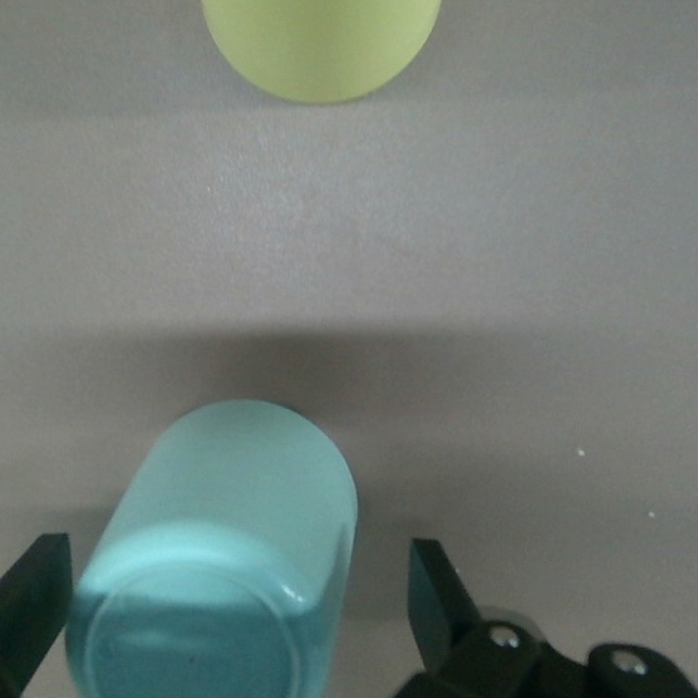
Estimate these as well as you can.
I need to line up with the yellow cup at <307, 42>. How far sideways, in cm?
1.7 cm right.
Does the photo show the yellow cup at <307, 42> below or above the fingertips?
Above.
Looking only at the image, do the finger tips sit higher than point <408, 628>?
Yes.
